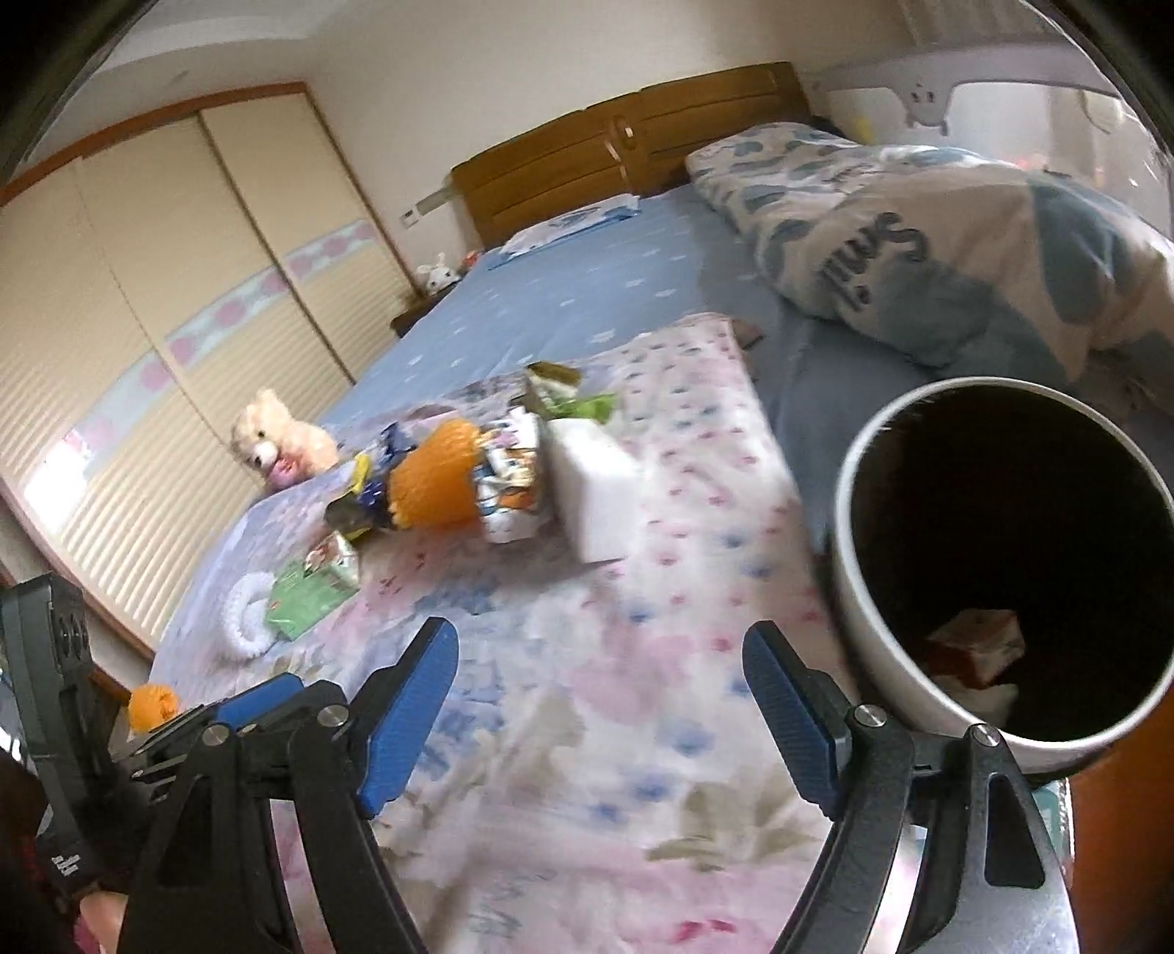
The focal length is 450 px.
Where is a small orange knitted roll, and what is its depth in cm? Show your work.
Position in the image: (430, 488)
Edge pixels: (433, 432), (433, 525)
Span in pixels = 525 - 432 = 93 px
Real span ≈ 6.2 cm
Depth = focal length * real span / span in pixels = 450 * 6.2 / 93 = 30.0 cm
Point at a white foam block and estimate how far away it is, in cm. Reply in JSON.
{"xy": [596, 475], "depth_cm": 19.5}
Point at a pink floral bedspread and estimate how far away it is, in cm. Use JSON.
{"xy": [601, 793], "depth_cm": 14.4}
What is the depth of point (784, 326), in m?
0.477
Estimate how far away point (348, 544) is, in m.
0.330
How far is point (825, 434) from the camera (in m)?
0.328
